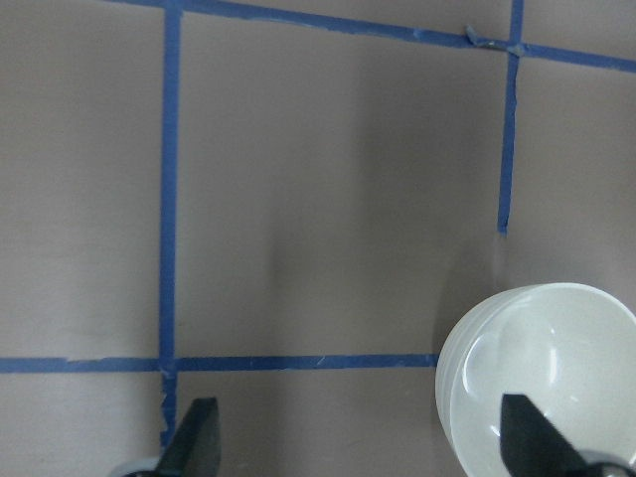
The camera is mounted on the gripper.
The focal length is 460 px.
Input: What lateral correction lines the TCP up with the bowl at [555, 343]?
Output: I'd say 0.169 m right.
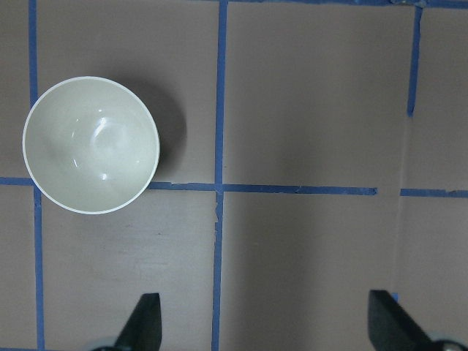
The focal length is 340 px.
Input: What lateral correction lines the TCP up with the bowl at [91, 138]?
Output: I'd say 0.202 m left.
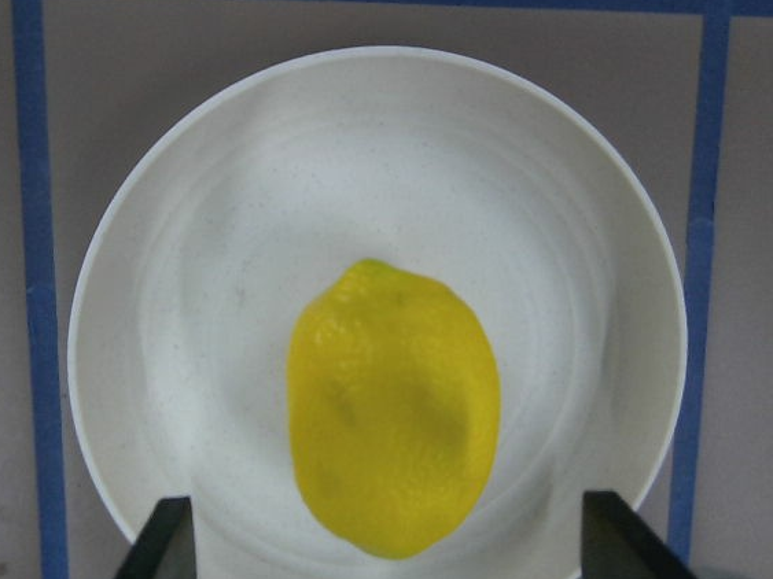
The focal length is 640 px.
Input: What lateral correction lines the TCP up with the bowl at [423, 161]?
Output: I'd say 0.017 m right.
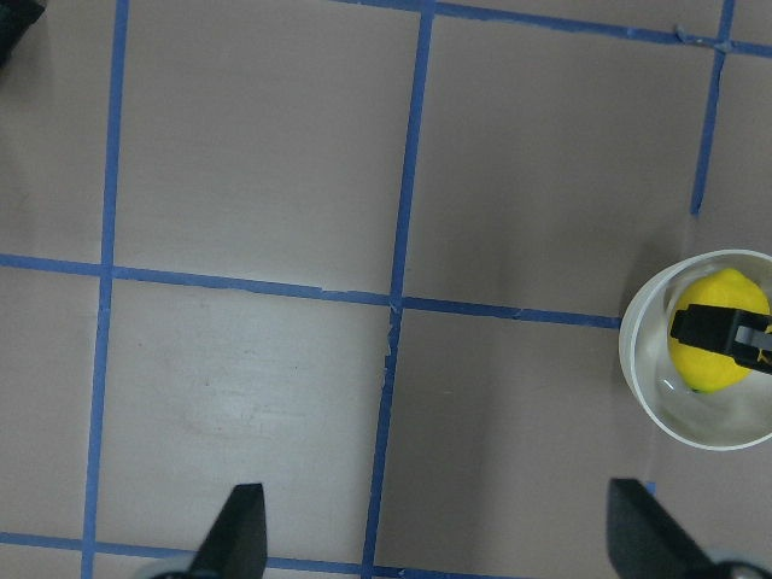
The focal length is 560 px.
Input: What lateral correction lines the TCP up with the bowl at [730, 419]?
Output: I'd say 0.258 m right.
